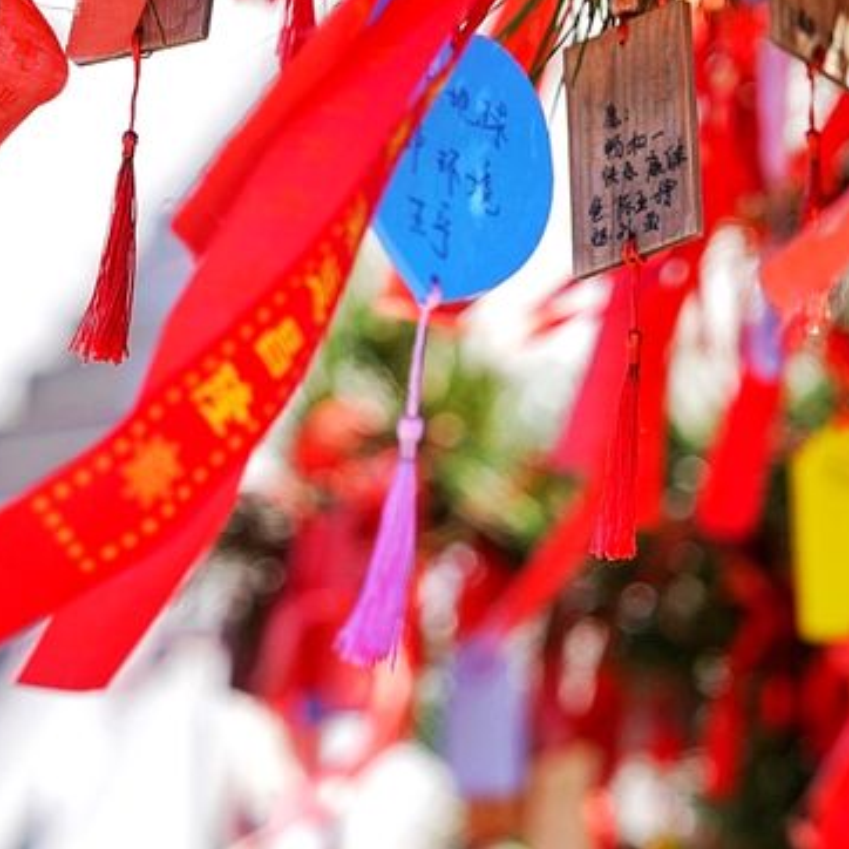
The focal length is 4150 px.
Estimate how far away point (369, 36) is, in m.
0.87
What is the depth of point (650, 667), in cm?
204.4
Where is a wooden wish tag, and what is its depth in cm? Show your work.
Pixel: (634, 139)
Endpoints: (622, 261), (643, 12)
Size in the image = √((643 - 622)² + (261 - 12)²) = 250 px
Real size ≈ 6.1 cm
Distance from the camera = focal length × real size / size in the image = 4150 × 6.1 / 250 = 101.3 cm
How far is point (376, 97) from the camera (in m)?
0.85
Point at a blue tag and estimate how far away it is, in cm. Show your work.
Pixel: (470, 181)
Endpoints: (439, 296), (507, 52)
Size in the image = √((507 - 439)² + (296 - 52)²) = 253 px
Real size ≈ 6.1 cm
Distance from the camera = focal length × real size / size in the image = 4150 × 6.1 / 253 = 100.1 cm
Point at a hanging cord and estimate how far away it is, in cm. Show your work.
Pixel: (392, 531)
Endpoints: (369, 662), (435, 287)
Size in the image = √((435 - 369)² + (662 - 287)²) = 381 px
Real size ≈ 9.0 cm
Distance from the camera = focal length × real size / size in the image = 4150 × 9.0 / 381 = 98.0 cm
